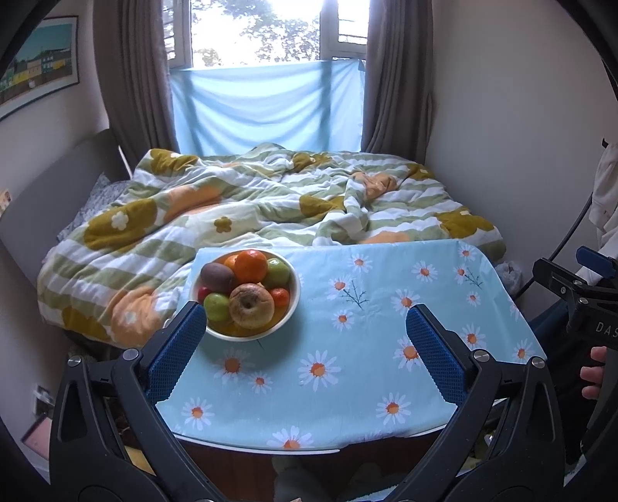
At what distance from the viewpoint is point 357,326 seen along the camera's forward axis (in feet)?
1.23

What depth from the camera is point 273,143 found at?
1.41 metres

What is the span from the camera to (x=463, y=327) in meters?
0.35

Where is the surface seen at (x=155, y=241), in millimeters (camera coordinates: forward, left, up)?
(719, 538, -21)

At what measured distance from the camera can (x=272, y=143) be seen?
1.40m

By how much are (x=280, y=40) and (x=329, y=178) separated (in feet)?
3.33

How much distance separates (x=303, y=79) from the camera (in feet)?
4.27

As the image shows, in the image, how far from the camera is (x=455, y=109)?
3.301 feet

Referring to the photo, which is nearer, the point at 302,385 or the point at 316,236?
the point at 302,385

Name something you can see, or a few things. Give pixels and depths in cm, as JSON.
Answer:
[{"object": "russet apple", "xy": [250, 304], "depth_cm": 33.7}, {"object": "tabletop", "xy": [386, 370], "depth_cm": 30.9}, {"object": "orange", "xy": [250, 265], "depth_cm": 36.6}, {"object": "white bowl", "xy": [296, 285], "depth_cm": 40.0}, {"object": "brown kiwi-like fruit", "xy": [218, 273], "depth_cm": 36.9}]

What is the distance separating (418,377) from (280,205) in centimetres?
74.1

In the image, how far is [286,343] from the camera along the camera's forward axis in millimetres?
353

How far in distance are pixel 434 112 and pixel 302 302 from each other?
1.46 meters

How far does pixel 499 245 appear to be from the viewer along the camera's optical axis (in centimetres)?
64.6

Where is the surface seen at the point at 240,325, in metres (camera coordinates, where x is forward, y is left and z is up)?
(0.329, 0.101, -0.134)

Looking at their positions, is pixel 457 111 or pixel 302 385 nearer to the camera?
pixel 302 385

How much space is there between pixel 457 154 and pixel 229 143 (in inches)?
57.22

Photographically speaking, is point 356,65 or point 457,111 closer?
point 457,111
